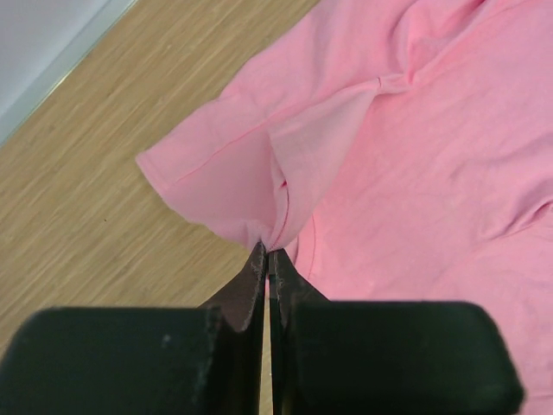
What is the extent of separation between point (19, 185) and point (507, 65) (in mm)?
540

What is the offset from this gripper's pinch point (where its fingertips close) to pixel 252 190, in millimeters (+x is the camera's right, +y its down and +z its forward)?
(-20, -36, 175)

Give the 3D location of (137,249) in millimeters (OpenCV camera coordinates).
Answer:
(-154, 44, 373)

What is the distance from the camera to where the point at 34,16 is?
351 millimetres

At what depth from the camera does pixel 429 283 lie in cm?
33.1

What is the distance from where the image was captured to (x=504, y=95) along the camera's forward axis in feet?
1.053

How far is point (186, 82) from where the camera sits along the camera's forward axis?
366 millimetres

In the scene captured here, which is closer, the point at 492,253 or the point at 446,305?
the point at 446,305

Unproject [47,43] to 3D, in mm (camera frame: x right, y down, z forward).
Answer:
(-263, -189, 383)

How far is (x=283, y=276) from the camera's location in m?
0.105

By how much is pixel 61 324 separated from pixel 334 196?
32.2 cm

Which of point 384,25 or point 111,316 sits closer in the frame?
point 111,316

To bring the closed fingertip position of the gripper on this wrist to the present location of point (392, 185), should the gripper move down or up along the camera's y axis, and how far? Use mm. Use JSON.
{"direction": "up", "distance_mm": 42}

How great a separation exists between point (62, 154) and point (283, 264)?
1.232ft

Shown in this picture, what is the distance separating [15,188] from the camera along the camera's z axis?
1.296 feet

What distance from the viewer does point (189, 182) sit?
13.75 inches

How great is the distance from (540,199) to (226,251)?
0.309m

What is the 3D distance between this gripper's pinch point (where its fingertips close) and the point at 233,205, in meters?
0.185

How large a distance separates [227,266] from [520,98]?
0.331 meters

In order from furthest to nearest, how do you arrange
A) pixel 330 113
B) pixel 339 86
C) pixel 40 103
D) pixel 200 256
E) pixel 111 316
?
pixel 40 103
pixel 200 256
pixel 339 86
pixel 330 113
pixel 111 316

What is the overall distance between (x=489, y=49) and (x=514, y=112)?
65 mm

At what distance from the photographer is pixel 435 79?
330mm

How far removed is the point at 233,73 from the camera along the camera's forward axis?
359 millimetres

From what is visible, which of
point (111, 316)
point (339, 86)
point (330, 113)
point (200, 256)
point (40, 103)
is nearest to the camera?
point (111, 316)

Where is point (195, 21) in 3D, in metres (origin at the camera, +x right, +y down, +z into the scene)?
(-0.088, -0.204, 0.365)

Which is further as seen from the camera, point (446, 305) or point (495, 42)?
point (495, 42)

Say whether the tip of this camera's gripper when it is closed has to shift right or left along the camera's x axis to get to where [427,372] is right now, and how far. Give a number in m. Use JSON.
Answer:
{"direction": "right", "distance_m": 0.017}
